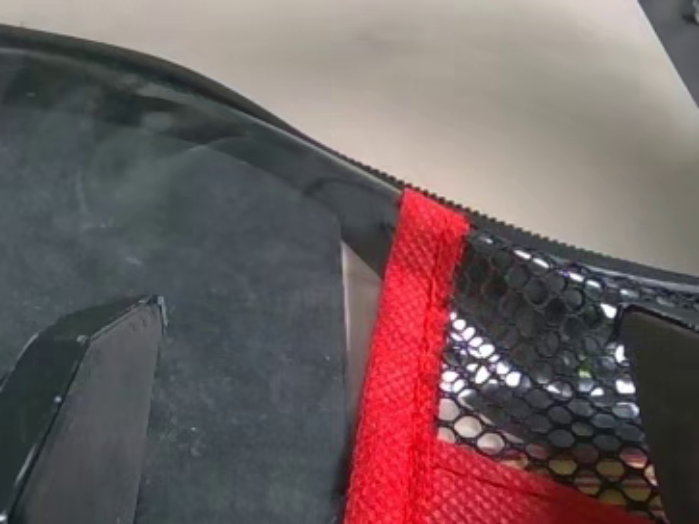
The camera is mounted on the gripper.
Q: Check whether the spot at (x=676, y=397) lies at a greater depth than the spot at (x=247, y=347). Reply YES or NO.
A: NO
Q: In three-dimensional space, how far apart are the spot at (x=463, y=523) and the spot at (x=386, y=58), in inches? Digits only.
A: 5.3
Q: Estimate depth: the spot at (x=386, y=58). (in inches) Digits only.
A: 8.0
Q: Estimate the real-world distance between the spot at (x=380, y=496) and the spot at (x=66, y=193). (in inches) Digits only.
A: 3.2
